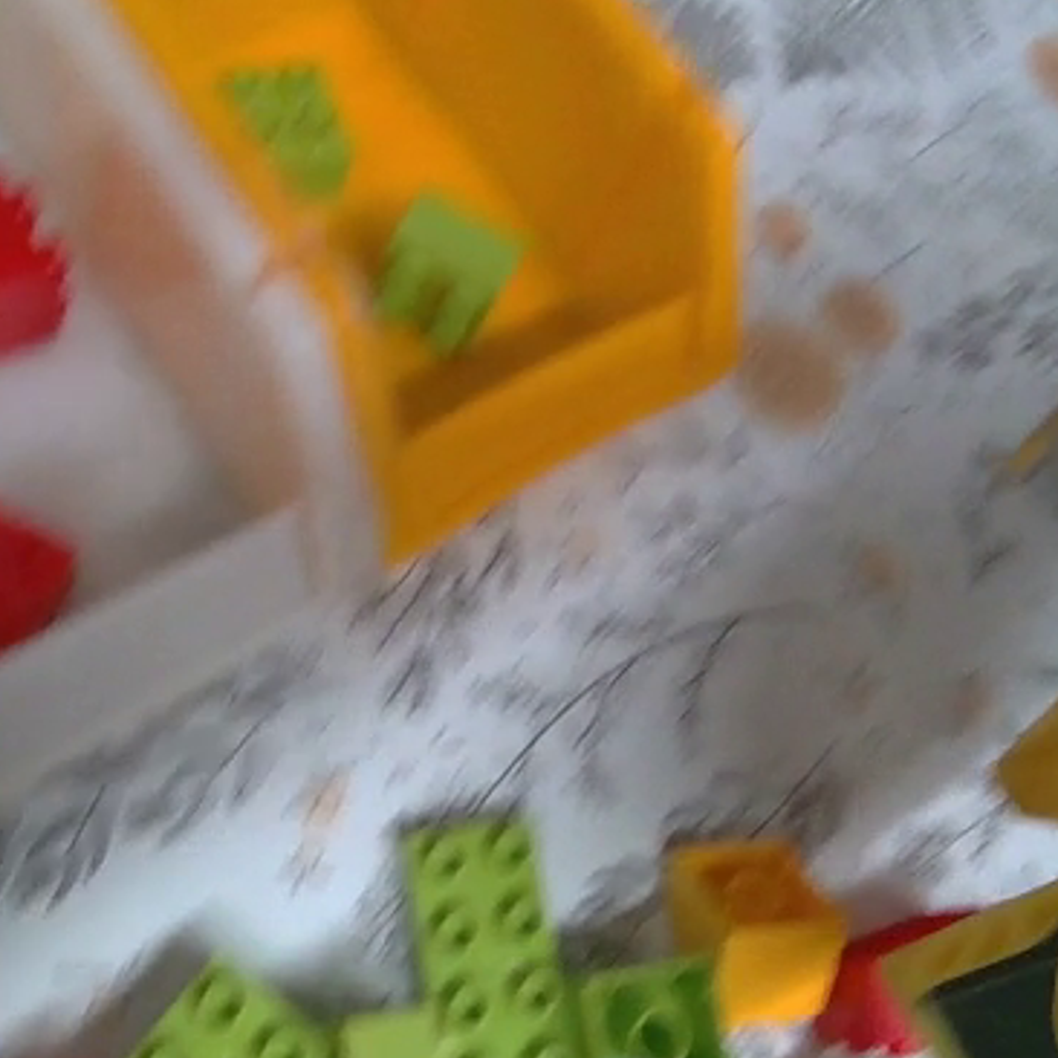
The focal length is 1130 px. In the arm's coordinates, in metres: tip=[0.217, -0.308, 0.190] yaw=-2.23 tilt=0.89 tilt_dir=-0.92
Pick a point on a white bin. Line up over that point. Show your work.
White bin: at (91, 706)
Where the gripper would land: (269, 1006)
Error right in the picture ≈ -0.041 m
Error up in the picture ≈ 0.056 m
Picture right, in the arm's axes = (cos(yaw), sin(yaw)) = (cos(-2.23), sin(-2.23)) = (-0.612, -0.790)
Picture up, in the arm's axes = (-sin(yaw), cos(yaw)) = (0.790, -0.612)
Move = error right × picture right + error up × picture up = -0.041 × (-0.612, -0.790) + 0.056 × (0.790, -0.612) = (0.069, -0.002) m
Target = tip + move = (0.217, -0.308) + (0.069, -0.002) = (0.286, -0.310) m
Length of the move = √(0.069² + (-0.002)²) = 0.069 m
Lined up to begin with (within 0.02 m)? 0.069 ≥ 0.02, so no
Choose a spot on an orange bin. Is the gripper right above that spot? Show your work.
Orange bin: at (568, 134)
Where the gripper would land: (269, 1006)
Error right in the picture ≈ 0.065 m
Error up in the picture ≈ 0.220 m
Picture right, in the arm's axes = (cos(yaw), sin(yaw)) = (cos(-2.23), sin(-2.23)) = (-0.612, -0.790)
Picture up, in the arm's axes = (-sin(yaw), cos(yaw)) = (0.790, -0.612)
Move = error right × picture right + error up × picture up = 0.065 × (-0.612, -0.790) + 0.220 × (0.790, -0.612) = (0.134, -0.186) m
Target = tip + move = (0.217, -0.308) + (0.134, -0.186) = (0.351, -0.494) m
Length of the move = √(0.134² + (-0.186)²) = 0.229 m
Lined up (within 0.02 m)? 0.229 ≥ 0.02, so no
